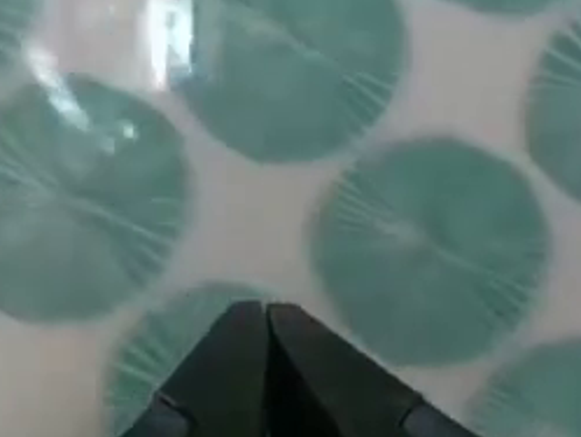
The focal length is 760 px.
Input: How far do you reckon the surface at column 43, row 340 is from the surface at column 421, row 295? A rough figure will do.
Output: I get 2 in.
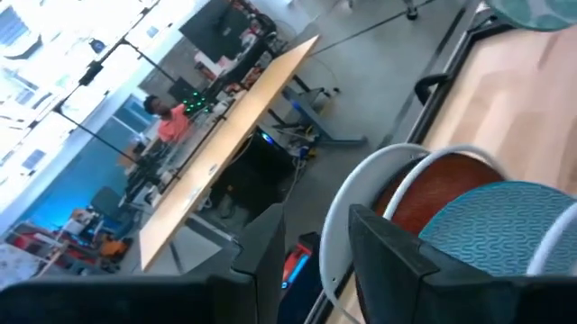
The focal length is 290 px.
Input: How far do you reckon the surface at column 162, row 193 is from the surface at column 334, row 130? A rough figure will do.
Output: I get 61 in.
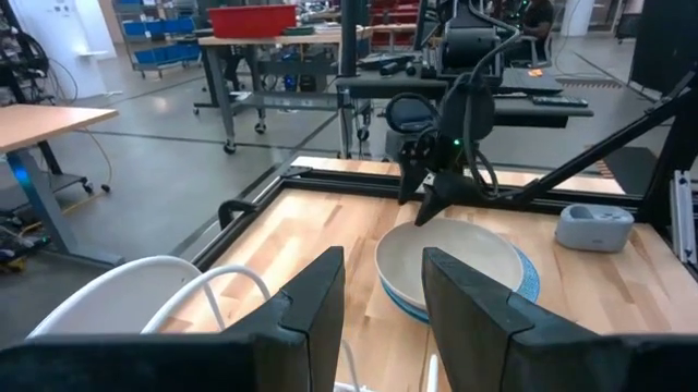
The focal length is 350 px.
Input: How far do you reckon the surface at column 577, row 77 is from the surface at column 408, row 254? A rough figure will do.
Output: I get 203 in.
